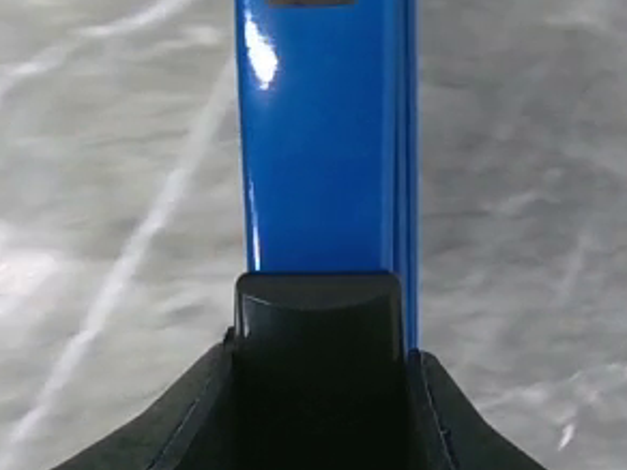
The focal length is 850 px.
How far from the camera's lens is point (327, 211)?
0.13m

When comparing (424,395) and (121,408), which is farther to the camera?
(121,408)

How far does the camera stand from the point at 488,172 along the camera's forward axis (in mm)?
259

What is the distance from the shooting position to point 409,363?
132mm

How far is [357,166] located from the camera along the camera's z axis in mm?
130

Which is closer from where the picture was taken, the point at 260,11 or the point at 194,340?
the point at 260,11

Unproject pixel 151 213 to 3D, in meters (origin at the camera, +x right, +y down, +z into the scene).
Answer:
(-0.048, -0.006, 0.255)

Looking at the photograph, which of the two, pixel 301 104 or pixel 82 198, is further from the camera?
pixel 82 198

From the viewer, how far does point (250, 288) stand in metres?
0.13

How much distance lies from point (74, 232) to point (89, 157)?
0.02 m

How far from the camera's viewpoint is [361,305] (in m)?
0.13

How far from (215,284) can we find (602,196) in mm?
124

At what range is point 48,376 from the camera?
0.873 feet

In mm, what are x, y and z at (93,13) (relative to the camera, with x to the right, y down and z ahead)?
(-61, -62, 240)

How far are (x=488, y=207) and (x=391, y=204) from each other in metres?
0.14

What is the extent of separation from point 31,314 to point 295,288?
0.16m

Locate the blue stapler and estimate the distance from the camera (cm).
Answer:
(318, 71), 12.7 cm

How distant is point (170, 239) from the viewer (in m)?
0.26
